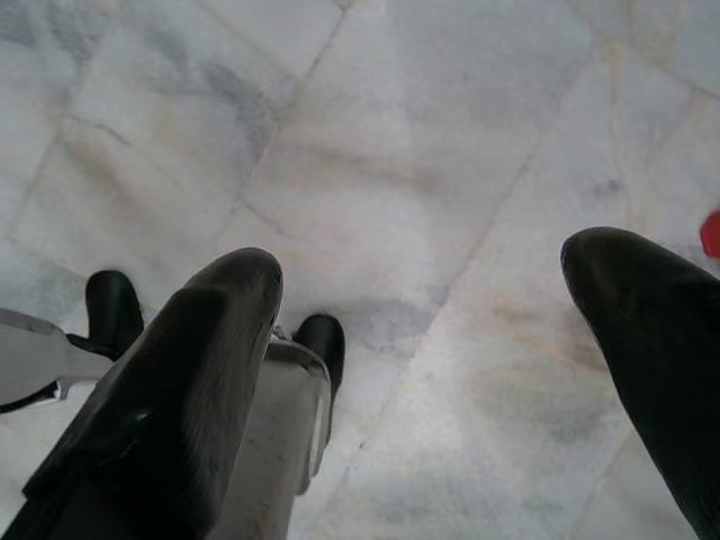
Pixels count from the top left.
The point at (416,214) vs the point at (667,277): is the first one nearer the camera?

no

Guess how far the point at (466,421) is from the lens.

That's 635 mm.

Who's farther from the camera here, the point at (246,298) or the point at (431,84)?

The farther one is the point at (431,84).

